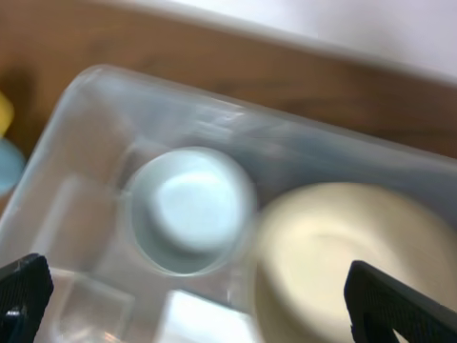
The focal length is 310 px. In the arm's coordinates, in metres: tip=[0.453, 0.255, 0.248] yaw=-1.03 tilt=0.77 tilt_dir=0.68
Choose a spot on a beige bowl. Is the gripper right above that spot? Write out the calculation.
Beige bowl: at (332, 224)
Going straight down, the gripper lands at: (224, 279)
Error right in the image ≈ 0.095 m
Error up in the image ≈ 0.045 m
Image right, in the arm's axes = (cos(yaw), sin(yaw)) = (cos(-1.03), sin(-1.03)) = (0.515, -0.857)
Image up, in the arm's axes = (-sin(yaw), cos(yaw)) = (0.857, 0.515)
Move = error right × image right + error up × image up = 0.095 × (0.515, -0.857) + 0.045 × (0.857, 0.515) = (0.087, -0.058) m
Target = tip + move = (0.453, 0.255) + (0.087, -0.058) = (0.540, 0.197) m
Distance to move = √(0.087² + (-0.058)²) = 0.105 m
Lined up (within 0.02 m)? 0.105 ≥ 0.02, so no
